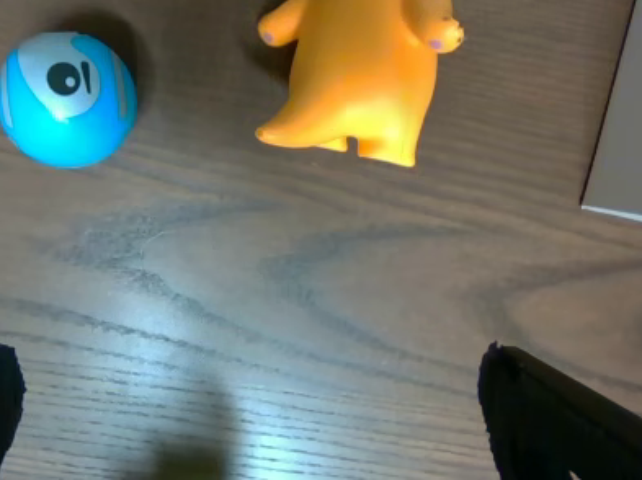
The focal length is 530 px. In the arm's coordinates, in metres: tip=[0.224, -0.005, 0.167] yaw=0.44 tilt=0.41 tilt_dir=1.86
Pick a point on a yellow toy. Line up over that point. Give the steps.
Yellow toy: at (370, 23)
Spot straight below the gripper: (220, 234)
Error right in the picture: about 0.057 m
Error up in the picture: about 0.093 m
Picture right, in the arm's axes = (cos(yaw), sin(yaw)) = (cos(0.44), sin(0.44)) = (0.905, 0.426)
Picture up, in the arm's axes = (-sin(yaw), cos(yaw)) = (-0.426, 0.905)
Move = error right * picture right + error up * picture up = 0.057 * (0.905, 0.426) + 0.093 * (-0.426, 0.905) = (0.012, 0.108) m
Target = tip + move = (0.224, -0.005) + (0.012, 0.108) = (0.236, 0.103) m
Distance to move = sqrt(0.012^2 + 0.108^2) = 0.109 m
Lined up to begin with (within 0.02 m)? 0.109 >= 0.02, so no
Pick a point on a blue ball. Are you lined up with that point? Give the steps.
Blue ball: at (66, 88)
Spot straight below the gripper: (220, 234)
Error right in the picture: about -0.062 m
Error up in the picture: about 0.066 m
Picture right, in the arm's axes = (cos(yaw), sin(yaw)) = (cos(0.44), sin(0.44)) = (0.905, 0.426)
Picture up, in the arm's axes = (-sin(yaw), cos(yaw)) = (-0.426, 0.905)
Move = error right * picture right + error up * picture up = -0.062 * (0.905, 0.426) + 0.066 * (-0.426, 0.905) = (-0.084, 0.033) m
Target = tip + move = (0.224, -0.005) + (-0.084, 0.033) = (0.140, 0.028) m
Distance to move = sqrt((-0.084)^2 + 0.033^2) = 0.090 m
Lined up (within 0.02 m)? 0.090 >= 0.02, so no
